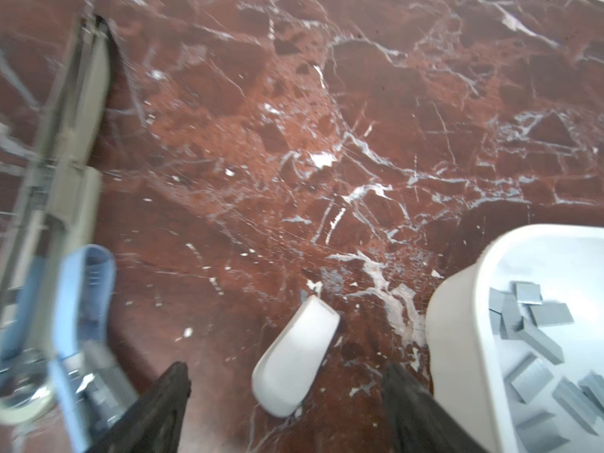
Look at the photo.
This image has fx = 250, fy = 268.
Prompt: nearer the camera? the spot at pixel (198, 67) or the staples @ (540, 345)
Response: staples @ (540, 345)

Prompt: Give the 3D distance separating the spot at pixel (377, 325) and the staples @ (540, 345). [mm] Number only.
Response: 104

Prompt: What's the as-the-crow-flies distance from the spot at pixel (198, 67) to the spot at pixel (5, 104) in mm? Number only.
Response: 167

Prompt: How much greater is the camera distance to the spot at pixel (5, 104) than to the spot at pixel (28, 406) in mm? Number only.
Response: 74

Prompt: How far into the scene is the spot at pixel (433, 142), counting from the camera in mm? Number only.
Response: 238

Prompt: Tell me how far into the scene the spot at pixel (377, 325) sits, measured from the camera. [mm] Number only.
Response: 174

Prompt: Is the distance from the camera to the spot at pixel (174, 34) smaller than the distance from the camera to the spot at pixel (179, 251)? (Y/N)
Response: N

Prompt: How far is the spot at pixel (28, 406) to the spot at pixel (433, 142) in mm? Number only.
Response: 329

